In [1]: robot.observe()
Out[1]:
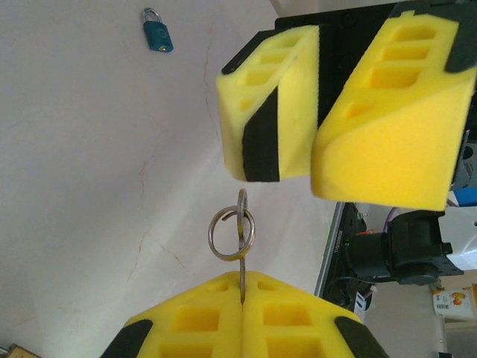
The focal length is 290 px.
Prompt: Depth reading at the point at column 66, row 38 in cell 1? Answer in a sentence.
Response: The distance between the lens and the point at column 66, row 38 in cell 1 is 22.0 cm.

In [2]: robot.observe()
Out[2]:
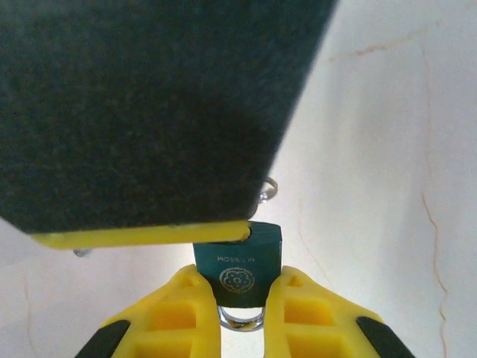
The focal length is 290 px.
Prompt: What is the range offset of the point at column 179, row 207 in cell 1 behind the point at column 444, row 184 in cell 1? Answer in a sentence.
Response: Relative to the camera, the point at column 179, row 207 in cell 1 is deeper than the point at column 444, row 184 in cell 1 by 19.1 cm.

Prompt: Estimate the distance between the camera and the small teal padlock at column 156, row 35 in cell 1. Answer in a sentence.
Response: The small teal padlock at column 156, row 35 in cell 1 has a depth from the camera of 27.6 cm.

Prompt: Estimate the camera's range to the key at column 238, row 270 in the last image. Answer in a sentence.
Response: The picture puts the key at column 238, row 270 in the last image at a depth of 8.0 cm.

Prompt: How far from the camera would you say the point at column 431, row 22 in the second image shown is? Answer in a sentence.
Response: The point at column 431, row 22 in the second image shown lies at roughly 13.8 cm from the camera.

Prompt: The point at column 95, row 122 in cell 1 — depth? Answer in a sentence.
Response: From where the picture was taken, the point at column 95, row 122 in cell 1 is about 22.1 cm away.

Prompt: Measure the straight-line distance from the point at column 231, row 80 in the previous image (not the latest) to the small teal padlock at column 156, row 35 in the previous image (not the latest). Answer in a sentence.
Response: The distance separating the point at column 231, row 80 in the previous image (not the latest) and the small teal padlock at column 156, row 35 in the previous image (not the latest) is roughly 22.6 cm.

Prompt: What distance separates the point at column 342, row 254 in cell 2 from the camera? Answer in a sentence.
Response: From where the picture was taken, the point at column 342, row 254 in cell 2 is about 16.1 cm away.

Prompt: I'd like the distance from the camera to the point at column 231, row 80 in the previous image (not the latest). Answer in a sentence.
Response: The distance from the camera to the point at column 231, row 80 in the previous image (not the latest) is 9.1 cm.

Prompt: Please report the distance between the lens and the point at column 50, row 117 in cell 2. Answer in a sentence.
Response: The camera sees the point at column 50, row 117 in cell 2 at a depth of 3.4 cm.

